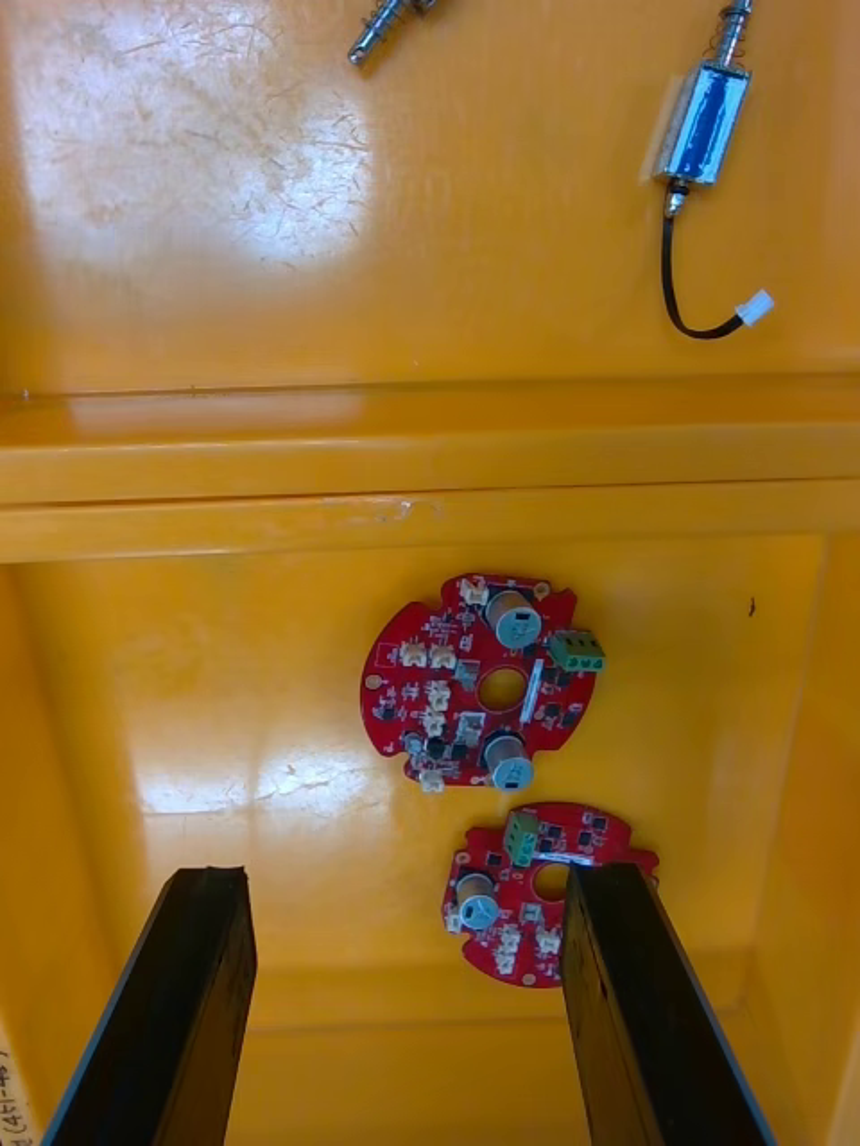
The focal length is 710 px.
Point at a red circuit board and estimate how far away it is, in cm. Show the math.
Position in the image: (527, 937)
Edge pixels: (467, 961), (599, 809)
Apparent size = √((599 − 467)² + (961 − 809)²) = 201 px
Physical size ≈ 9.1 cm
Depth = focal length × physical size / apparent size = 710 × 9.1 / 201 = 32.1 cm
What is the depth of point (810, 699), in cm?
27.7
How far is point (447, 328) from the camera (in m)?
0.231
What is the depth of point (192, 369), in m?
0.234
